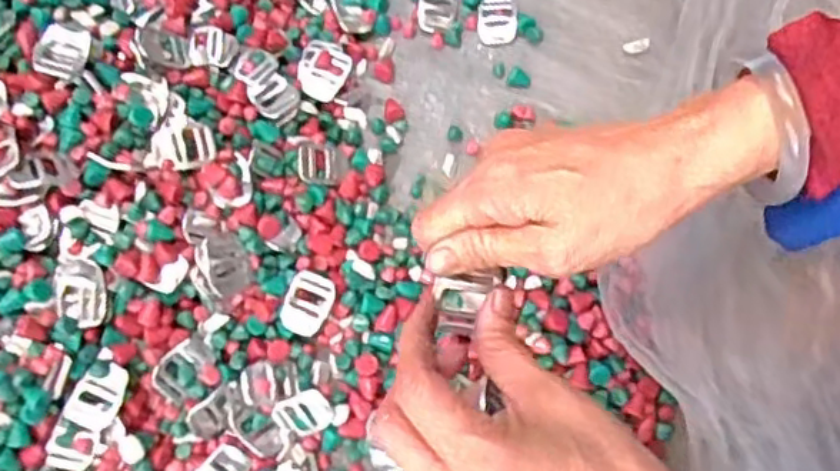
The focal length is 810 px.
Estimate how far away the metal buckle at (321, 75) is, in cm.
58.2
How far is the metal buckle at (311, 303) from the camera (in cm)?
53.2
